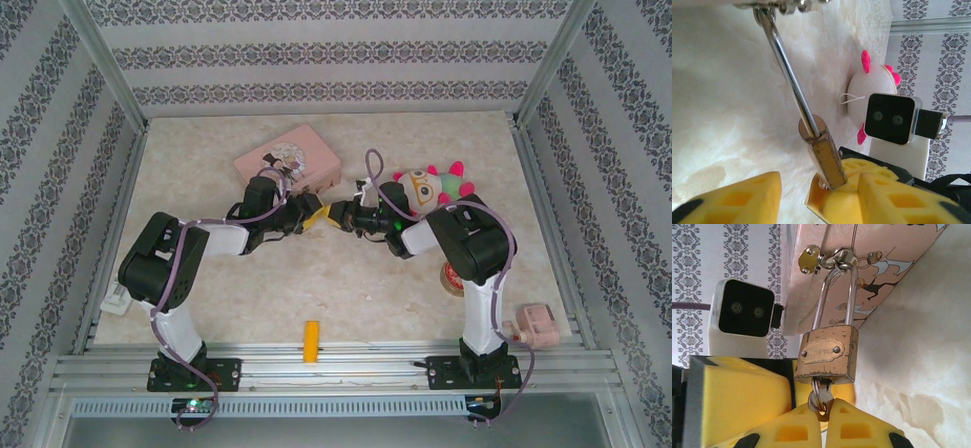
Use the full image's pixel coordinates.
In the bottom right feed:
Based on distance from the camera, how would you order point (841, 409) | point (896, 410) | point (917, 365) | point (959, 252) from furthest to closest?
point (896, 410) → point (917, 365) → point (959, 252) → point (841, 409)

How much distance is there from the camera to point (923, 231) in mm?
114

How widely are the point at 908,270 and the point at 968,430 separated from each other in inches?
4.21

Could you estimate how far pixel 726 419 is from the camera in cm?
7.6

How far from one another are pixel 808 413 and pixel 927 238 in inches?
4.81

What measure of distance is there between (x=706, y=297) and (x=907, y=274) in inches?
24.59

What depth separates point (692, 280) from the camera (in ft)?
1.91

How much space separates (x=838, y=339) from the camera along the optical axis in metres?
0.09

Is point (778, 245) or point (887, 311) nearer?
point (887, 311)

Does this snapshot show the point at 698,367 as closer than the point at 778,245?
Yes

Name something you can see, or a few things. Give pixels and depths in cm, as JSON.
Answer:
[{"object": "key", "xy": [820, 402], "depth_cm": 8.4}, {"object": "tin", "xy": [874, 257], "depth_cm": 12.7}]

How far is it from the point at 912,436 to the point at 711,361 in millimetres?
139

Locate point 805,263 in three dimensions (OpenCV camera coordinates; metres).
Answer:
(-0.010, -0.046, 0.123)

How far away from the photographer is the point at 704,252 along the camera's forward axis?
22.87 inches

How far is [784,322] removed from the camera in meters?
0.19

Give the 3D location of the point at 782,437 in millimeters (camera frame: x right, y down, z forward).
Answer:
(-14, 37, 70)

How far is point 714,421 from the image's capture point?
2.95 inches

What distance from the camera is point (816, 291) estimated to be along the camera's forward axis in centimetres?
15.2
